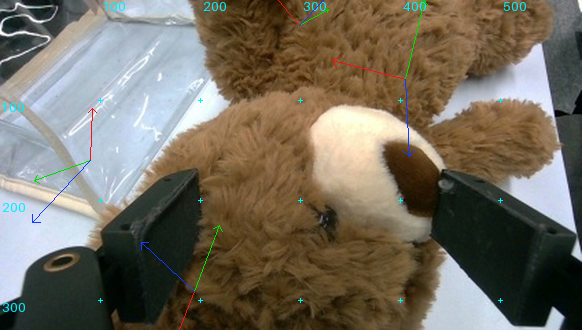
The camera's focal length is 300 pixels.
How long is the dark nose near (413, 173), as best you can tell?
22 mm
